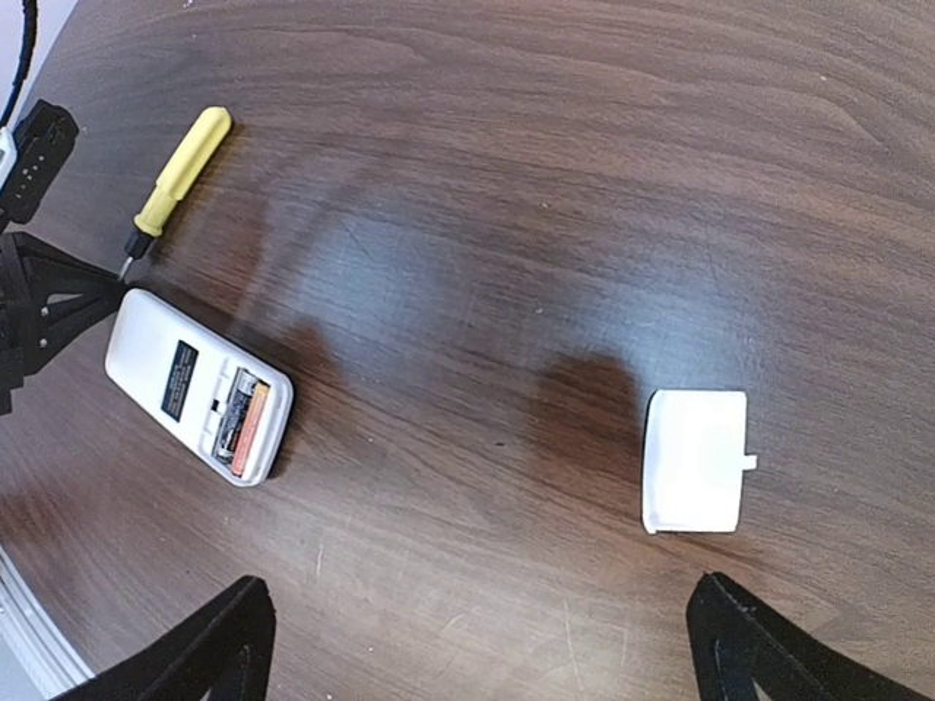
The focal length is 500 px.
Suppose the yellow handle moved straight down the image without any sideways drift. Would it end up in the right half of the frame?
No.

Reading the photo right to left like a line of Arabic text, do you come to the yellow handle before or after the photo's centre?
After.

